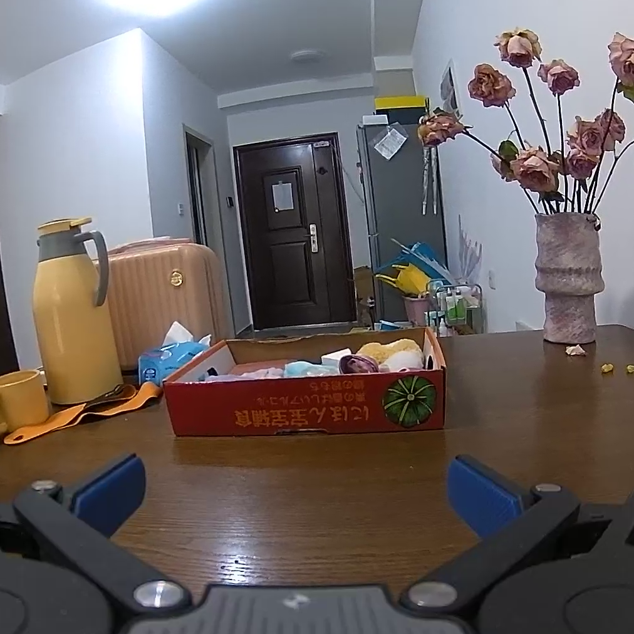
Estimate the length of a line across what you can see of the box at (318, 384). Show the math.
True size ≈ 31.9 cm
Opposite edges: (164, 393), (444, 377)
Size in pixels = √((444 - 164)² + (393 - 377)²) = 280 px
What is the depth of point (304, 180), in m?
4.846
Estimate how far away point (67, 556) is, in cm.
6.2
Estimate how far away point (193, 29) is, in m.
2.841
